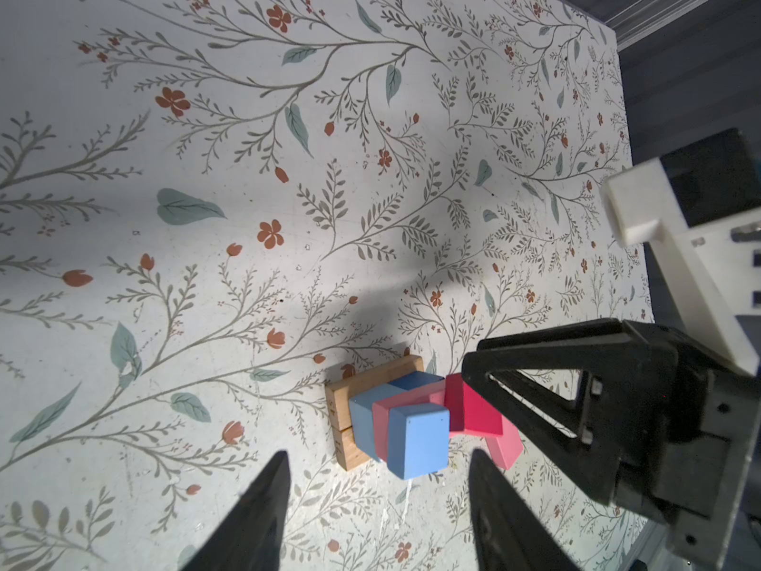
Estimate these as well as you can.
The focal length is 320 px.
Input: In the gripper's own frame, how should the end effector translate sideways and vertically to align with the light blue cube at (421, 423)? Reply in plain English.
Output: You'd move 2.3 cm right and 4.4 cm down.
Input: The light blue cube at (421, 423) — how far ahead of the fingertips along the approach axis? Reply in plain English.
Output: Around 5.5 cm forward.
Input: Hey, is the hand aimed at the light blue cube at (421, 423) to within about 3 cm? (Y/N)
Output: N
